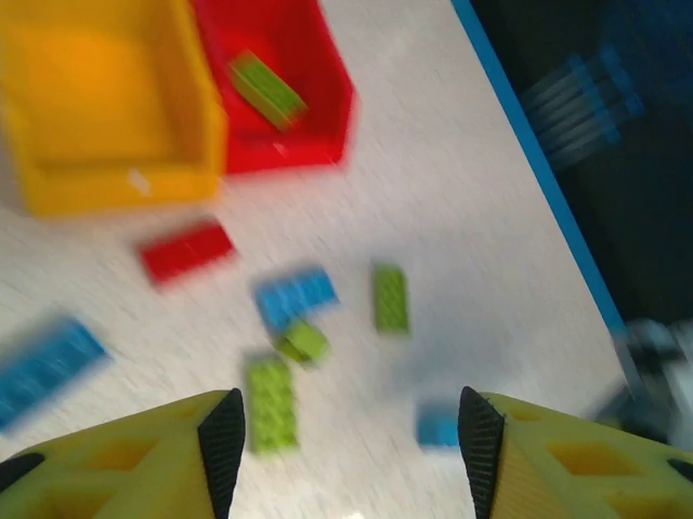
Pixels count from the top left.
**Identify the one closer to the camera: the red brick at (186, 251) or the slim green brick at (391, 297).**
Of the red brick at (186, 251) and the slim green brick at (391, 297), the lower depth value goes to the red brick.

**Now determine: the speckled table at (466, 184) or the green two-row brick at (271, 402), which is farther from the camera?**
From the camera's viewpoint, the farther of the speckled table at (466, 184) and the green two-row brick at (271, 402) is the speckled table.

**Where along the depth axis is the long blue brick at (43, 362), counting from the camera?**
From the lens, the long blue brick at (43, 362) is about 24.0 centimeters away.

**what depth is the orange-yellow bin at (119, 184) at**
The orange-yellow bin at (119, 184) appears at a camera distance of 27.6 centimeters.

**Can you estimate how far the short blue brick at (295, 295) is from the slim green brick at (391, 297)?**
A string stretched from the slim green brick at (391, 297) to the short blue brick at (295, 295) would measure 10.2 centimeters.

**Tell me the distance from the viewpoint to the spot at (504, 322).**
Looking through the camera, the spot at (504, 322) is about 48.1 centimeters away.

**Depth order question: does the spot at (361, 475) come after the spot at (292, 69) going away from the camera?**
No

